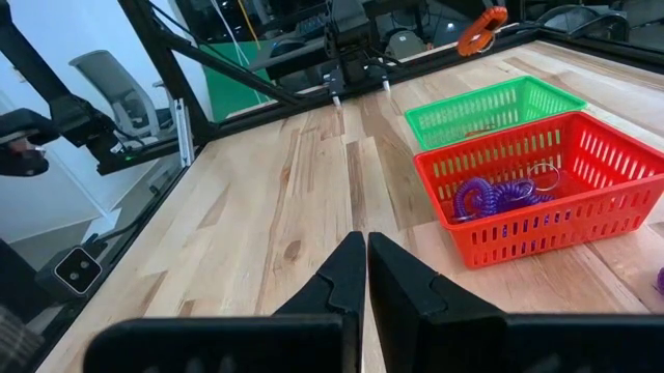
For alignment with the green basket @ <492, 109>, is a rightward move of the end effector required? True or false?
true

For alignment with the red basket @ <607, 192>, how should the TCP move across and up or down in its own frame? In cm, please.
right 16.9 cm; down 2.4 cm

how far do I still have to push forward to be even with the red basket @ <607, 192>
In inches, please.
4.3 in

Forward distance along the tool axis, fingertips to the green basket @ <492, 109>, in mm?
312 mm

